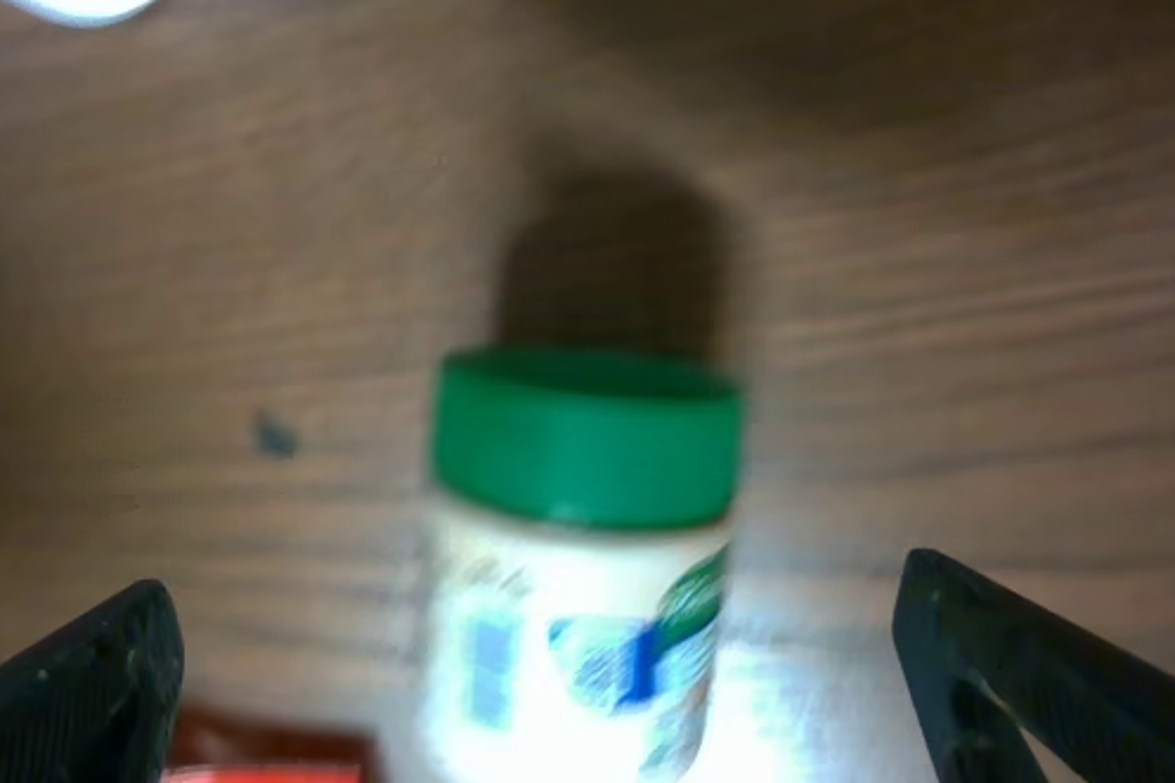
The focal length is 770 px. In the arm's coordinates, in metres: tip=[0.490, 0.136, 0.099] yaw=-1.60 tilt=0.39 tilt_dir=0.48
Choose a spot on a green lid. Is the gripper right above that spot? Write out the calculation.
Green lid: pixel (585, 436)
Going straight down, the gripper lands at: (564, 532)
Gap right in the picture ≈ 0.004 m
Gap up in the picture ≈ 0.017 m
Picture right, in the arm's axes = (cos(yaw), sin(yaw)) = (cos(-1.60), sin(-1.60)) = (-0.029, -1.000)
Picture up, in the arm's axes = (-sin(yaw), cos(yaw)) = (1.000, -0.029)
Move = gap right · picture right + gap up · picture up = 0.004 · (-0.029, -1.000) + 0.017 · (1.000, -0.029) = (0.017, -0.004) m
New position = tip + move = (0.490, 0.136) + (0.017, -0.004) = (0.507, 0.132) m
Length of the move = √(0.017² + (-0.004)²) = 0.017 m
Lined up (within 0.02 m)? 0.017 < 0.02, so yes
